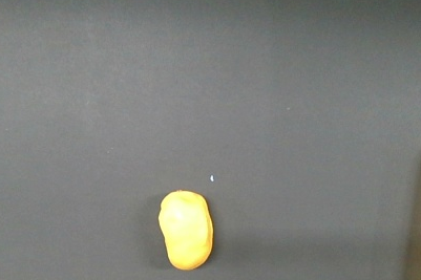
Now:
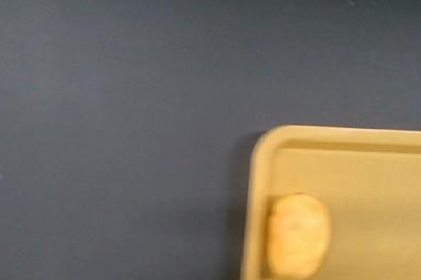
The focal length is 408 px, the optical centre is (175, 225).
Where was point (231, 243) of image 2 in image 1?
[414, 241]
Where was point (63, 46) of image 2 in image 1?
[283, 70]
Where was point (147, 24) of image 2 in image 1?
[355, 51]
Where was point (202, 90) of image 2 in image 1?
[398, 106]
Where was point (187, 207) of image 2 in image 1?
[377, 207]
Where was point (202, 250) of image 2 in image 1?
[387, 246]
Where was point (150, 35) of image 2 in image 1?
[357, 60]
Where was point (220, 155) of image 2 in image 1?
[410, 162]
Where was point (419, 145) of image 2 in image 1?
out of view
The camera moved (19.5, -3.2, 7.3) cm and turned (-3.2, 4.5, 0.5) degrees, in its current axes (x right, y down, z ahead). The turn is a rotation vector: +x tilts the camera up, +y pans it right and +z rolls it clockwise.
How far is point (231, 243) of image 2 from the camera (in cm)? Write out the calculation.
Match in image 1: (414, 241)
Lens distortion: small
Without the rotation = (414, 241) rotated by (3.2, -4.5, -0.5) degrees = (373, 216)
Parallax in x = 373 − 231 = 142 px
Pixels from centre = 373 − 175 = 198 px
Depth = (focal length × move right − pixels from centre × move ahead) ÷ parallax = (408 × 19.5 − 198 × 7.3) ÷ 142 = (7956 − 1445.4) ÷ 142 = 6510.6 ÷ 142 = 45.8 cm
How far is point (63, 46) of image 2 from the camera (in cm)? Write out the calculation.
Match in image 1: (283, 70)
Lens distortion: small
Without the rotation = (283, 70) rotated by (3.2, -4.5, -0.5) degrees = (250, 46)
Parallax in x = 250 − 63 = 187 px
Pixels from centre = 250 − 175 = 75 px
Depth = (focal length × move right − pixels from centre × move ahead) ÷ parallax = (408 × 19.5 − 75 × 7.3) ÷ 187 = (7956 − 547.5) ÷ 187 = 7408.5 ÷ 187 = 39.6 cm
